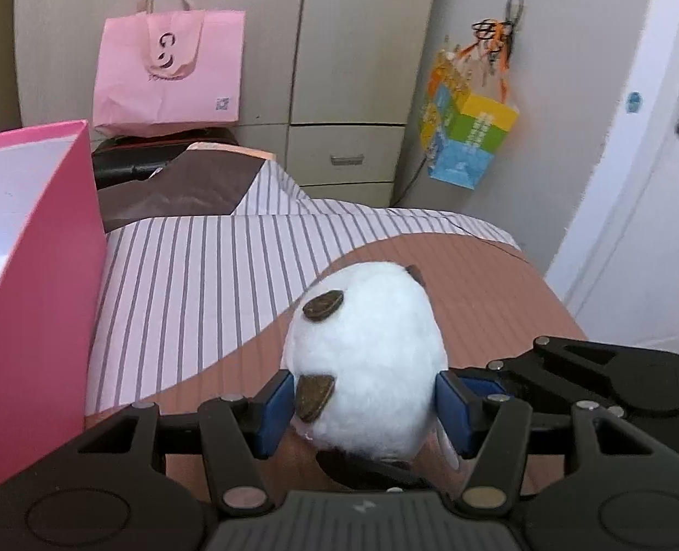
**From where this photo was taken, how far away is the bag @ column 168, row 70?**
I'd estimate 71.7 cm.

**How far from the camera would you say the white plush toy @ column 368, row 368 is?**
Its depth is about 14.3 cm.

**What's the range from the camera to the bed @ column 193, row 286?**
Depth: 28.5 cm.

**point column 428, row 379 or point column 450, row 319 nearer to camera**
Point column 428, row 379 is in front.

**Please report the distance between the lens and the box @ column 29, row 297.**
It's 13.8 cm away.

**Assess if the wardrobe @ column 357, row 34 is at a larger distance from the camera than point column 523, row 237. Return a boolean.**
True

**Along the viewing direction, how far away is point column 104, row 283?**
About 27.1 cm.

